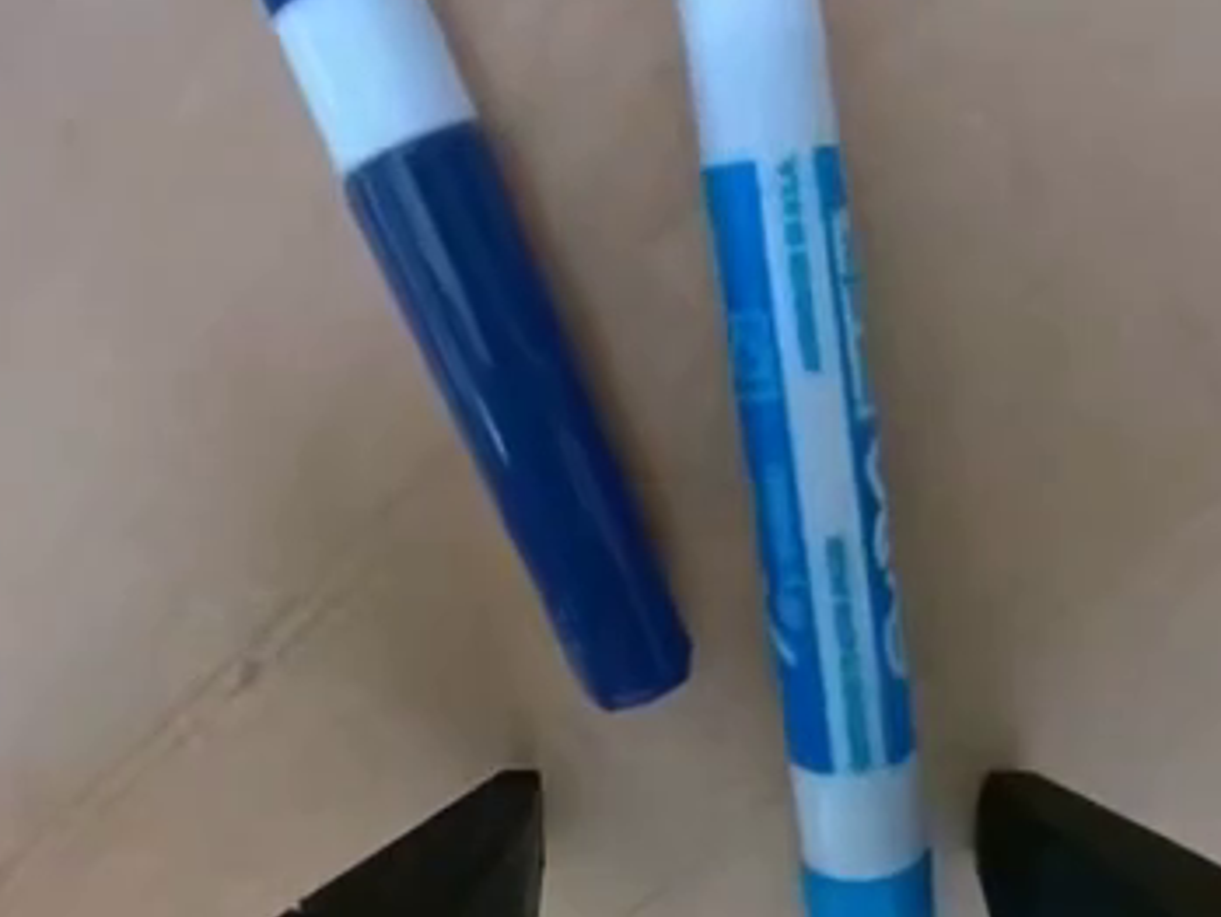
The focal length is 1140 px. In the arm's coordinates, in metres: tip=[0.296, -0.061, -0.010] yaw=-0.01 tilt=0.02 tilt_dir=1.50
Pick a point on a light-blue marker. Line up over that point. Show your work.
Light-blue marker: at (820, 505)
Spot straight below the gripper: (730, 816)
Error right in the image ~ 0.005 m
Error up in the image ~ 0.033 m
Image right, in the arm's axes = (cos(yaw), sin(yaw)) = (cos(-0.01), sin(-0.01)) = (1.000, -0.010)
Image up, in the arm's axes = (-sin(yaw), cos(yaw)) = (0.010, 1.000)
Move = error right * image right + error up * image up = 0.005 * (1.000, -0.010) + 0.033 * (0.010, 1.000) = (0.005, 0.033) m
Goal = tip + move = (0.296, -0.061) + (0.005, 0.033) = (0.301, -0.028) m
Distance to move = sqrt(0.005**2 + 0.033**2) = 0.033 m
Lined up already (within 0.02 m)? 0.033 >= 0.02, so no
